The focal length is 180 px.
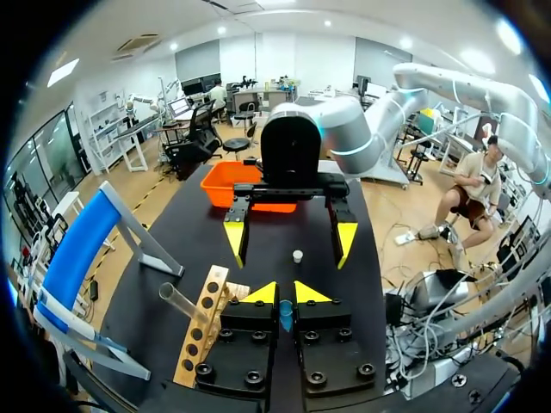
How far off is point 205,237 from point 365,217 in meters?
0.478

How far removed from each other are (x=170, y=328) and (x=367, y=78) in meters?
5.547

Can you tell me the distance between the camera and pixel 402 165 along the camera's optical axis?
2.430 metres

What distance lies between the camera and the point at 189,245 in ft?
1.472

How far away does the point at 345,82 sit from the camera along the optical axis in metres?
3.692

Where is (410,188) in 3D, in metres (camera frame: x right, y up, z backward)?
(1.691, 0.374, -2.025)

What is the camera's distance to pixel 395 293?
0.982 meters

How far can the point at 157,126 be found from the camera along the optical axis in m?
3.441

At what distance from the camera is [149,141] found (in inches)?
134.87

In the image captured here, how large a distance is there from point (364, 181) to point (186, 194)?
199.1 centimetres

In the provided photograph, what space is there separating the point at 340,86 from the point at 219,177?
492.1cm

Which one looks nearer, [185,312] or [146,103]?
[185,312]

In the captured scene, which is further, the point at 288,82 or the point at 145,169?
the point at 288,82

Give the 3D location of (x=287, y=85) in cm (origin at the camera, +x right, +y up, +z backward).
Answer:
(5.1, 268.6, -307.5)

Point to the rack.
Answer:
(201,335)

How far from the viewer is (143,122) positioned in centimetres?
213.9

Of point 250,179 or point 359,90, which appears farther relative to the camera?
point 359,90

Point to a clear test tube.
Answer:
[177,301]

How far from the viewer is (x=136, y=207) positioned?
66.41 inches
